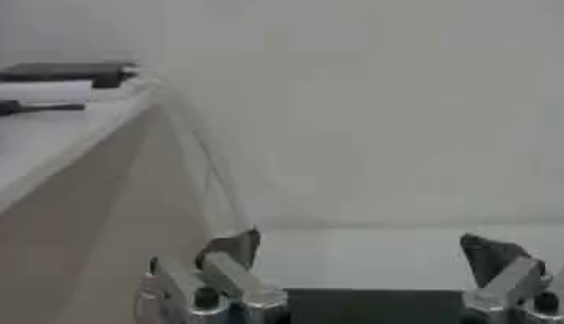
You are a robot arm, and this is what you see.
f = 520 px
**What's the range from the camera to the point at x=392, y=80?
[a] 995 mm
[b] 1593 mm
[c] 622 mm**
[c] 622 mm

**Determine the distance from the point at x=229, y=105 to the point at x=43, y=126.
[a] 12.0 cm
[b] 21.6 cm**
[b] 21.6 cm

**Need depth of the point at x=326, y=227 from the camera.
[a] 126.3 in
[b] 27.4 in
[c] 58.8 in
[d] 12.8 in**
[b] 27.4 in

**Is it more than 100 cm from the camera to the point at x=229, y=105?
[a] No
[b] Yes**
[a] No

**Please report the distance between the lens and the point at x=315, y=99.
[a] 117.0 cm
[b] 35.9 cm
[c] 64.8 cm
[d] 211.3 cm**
[c] 64.8 cm

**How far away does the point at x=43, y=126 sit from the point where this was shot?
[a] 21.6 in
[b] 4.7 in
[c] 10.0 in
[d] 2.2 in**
[a] 21.6 in

